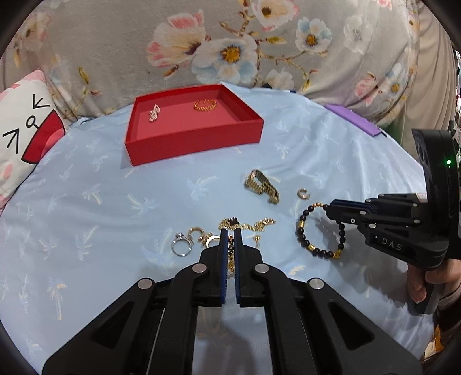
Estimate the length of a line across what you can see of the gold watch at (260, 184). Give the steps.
True span ~ 4.9 cm
Opposite edges: (247, 176), (279, 195)
Apparent span = sqrt((279 - 247)**2 + (195 - 176)**2) = 37 px
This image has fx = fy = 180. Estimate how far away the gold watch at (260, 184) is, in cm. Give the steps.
Distance = focal length * true span / apparent span = 180 * 4.9 / 37 = 23.8 cm
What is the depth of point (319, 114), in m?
0.507
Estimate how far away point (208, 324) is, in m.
0.114
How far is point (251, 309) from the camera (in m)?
0.126
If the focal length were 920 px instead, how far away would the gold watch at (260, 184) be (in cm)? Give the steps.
Distance = focal length * true span / apparent span = 920 * 4.9 / 37 = 121.8 cm
